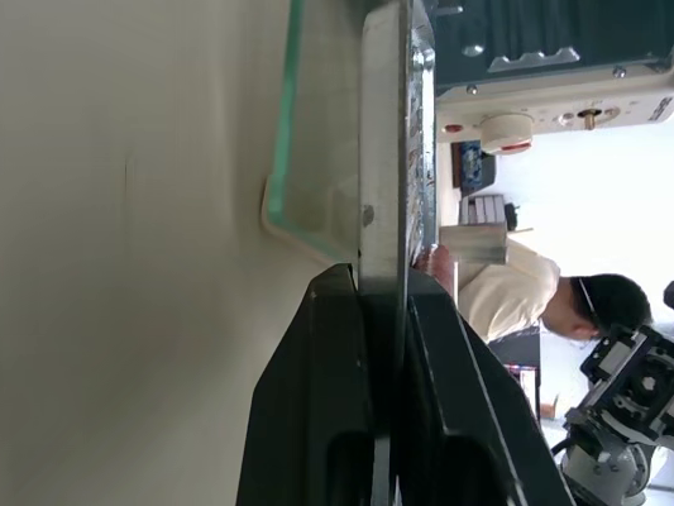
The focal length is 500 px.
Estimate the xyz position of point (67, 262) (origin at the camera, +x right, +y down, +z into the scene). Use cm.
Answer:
(-4.2, 0.1, 7.7)

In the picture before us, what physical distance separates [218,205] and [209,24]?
0.039 metres

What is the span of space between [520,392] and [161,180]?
0.072m

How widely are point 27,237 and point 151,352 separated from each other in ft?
0.103

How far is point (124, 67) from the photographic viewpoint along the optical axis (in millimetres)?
85

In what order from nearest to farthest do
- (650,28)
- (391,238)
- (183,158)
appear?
1. (391,238)
2. (183,158)
3. (650,28)

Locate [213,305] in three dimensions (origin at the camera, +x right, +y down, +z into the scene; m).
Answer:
(-0.027, 0.012, 0.110)

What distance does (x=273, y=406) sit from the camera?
63 millimetres

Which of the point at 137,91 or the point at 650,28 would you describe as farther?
the point at 650,28

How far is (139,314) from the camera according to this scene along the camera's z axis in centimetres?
9.0

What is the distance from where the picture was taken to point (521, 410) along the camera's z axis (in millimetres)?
62

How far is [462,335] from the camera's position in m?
0.066

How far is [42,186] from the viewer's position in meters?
0.072

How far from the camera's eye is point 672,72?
0.291 metres

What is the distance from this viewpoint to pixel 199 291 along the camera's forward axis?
0.105 meters

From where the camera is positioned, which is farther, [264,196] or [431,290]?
[264,196]

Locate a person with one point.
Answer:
(530,292)

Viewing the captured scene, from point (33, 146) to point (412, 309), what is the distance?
0.194ft
